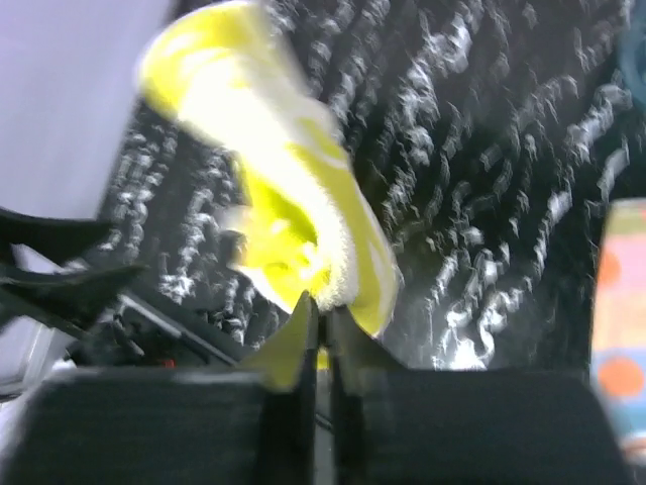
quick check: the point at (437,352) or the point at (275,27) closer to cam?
point at (437,352)
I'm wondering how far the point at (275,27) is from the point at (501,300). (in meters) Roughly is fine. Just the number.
0.52
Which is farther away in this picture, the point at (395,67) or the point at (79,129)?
point at (79,129)
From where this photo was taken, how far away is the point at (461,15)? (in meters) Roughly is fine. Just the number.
0.52
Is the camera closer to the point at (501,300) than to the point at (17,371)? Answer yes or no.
Yes
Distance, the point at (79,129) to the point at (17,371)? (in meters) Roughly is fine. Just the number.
0.50
